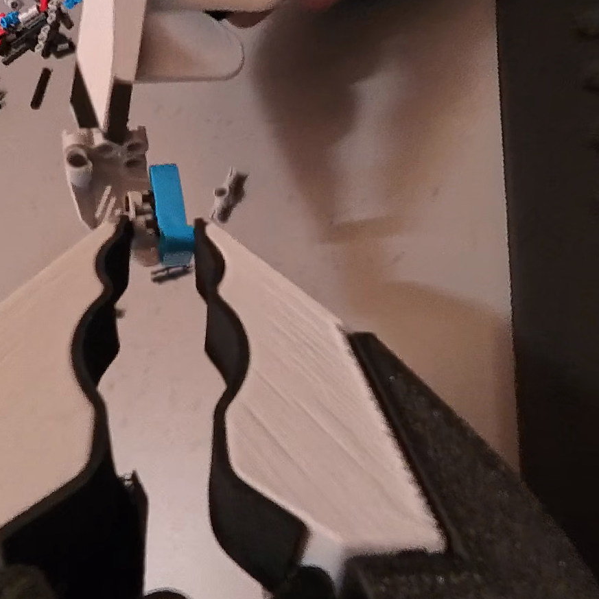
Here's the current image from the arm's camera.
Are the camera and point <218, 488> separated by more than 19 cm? No
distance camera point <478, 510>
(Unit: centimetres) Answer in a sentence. The z-distance from the camera to point <478, 510> is 7.5 cm.
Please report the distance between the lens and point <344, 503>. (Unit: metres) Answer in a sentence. Point <344, 503> sits 0.072 m from the camera.
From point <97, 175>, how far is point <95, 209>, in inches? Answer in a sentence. Between point <97, 175> and point <95, 209>, the distance is 0.4 in.
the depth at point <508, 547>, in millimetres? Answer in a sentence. Looking through the camera, point <508, 547> is about 72 mm away.
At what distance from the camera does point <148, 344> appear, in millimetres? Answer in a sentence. Point <148, 344> lies at roughly 223 mm from the camera.
